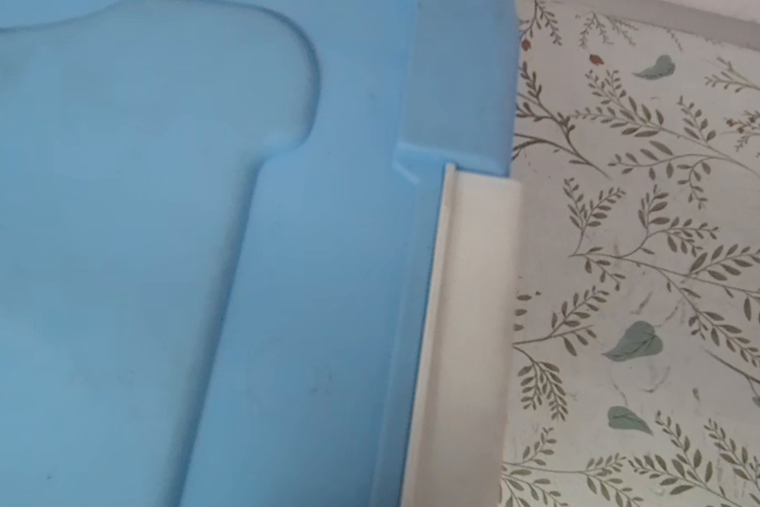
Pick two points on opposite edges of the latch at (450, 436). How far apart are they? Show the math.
Physical span: about 1.7 cm
Edges: (411, 432), (503, 443)
Apparent span = sqrt((503 - 411)^2 + (443 - 432)^2) = 93 px
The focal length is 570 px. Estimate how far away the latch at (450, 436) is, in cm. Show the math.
Distance from the camera = focal length * physical span / apparent span = 570 * 1.7 / 93 = 10.4 cm
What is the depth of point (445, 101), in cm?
12.4
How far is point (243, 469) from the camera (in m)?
0.104
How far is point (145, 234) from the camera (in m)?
0.117
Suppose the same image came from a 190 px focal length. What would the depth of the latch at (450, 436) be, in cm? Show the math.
Distance from the camera = focal length * physical span / apparent span = 190 * 1.7 / 93 = 3.5 cm
